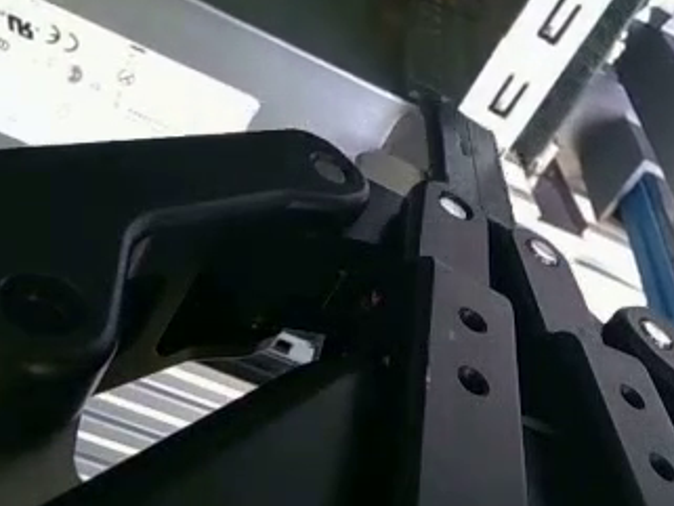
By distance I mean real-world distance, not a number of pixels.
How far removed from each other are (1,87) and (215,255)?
15.3 cm

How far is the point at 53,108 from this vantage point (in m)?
0.228

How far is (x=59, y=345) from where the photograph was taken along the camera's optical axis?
7.0 centimetres

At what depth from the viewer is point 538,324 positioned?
0.345 feet

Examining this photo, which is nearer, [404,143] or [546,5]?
[404,143]

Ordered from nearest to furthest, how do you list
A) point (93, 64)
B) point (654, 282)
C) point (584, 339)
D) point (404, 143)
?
point (584, 339)
point (404, 143)
point (93, 64)
point (654, 282)

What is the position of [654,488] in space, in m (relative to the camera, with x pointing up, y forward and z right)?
(-0.022, 0.078, 0.030)

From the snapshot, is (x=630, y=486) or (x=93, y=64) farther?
(x=93, y=64)

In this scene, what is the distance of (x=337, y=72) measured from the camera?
0.699 feet

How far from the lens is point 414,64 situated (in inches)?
9.18

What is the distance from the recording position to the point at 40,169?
8.7 cm

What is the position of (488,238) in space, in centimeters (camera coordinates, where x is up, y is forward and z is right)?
(0.2, 12.5, 2.3)

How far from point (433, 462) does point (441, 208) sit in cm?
5.2

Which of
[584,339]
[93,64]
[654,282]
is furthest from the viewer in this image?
[654,282]

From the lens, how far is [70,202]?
0.085 meters

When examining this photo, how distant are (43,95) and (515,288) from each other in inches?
6.24

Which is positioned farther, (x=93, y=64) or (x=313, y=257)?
(x=93, y=64)

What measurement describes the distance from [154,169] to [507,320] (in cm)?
4.4

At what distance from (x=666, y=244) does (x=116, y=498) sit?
297mm

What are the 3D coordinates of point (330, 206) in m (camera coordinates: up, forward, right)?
(0.006, 0.106, -0.001)

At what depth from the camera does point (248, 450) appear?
0.074 meters

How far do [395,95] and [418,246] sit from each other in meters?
0.120

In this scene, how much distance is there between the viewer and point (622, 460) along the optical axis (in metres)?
0.080
